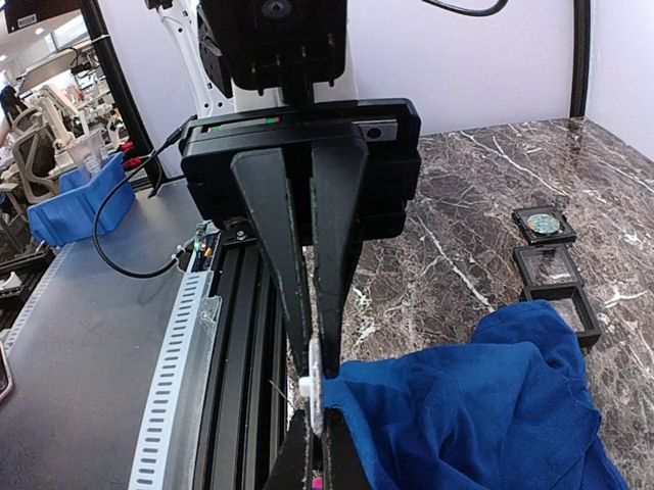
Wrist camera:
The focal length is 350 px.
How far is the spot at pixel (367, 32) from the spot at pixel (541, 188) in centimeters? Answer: About 40.2 centimetres, straight-line.
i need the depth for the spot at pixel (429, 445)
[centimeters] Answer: That's 13.7 centimetres.
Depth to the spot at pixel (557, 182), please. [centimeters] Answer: The camera is 45.8 centimetres from the spot at pixel (557, 182).
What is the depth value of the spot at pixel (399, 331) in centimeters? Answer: Roughly 33.1 centimetres.
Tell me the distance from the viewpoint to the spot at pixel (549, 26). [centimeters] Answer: The depth is 53.2 centimetres.
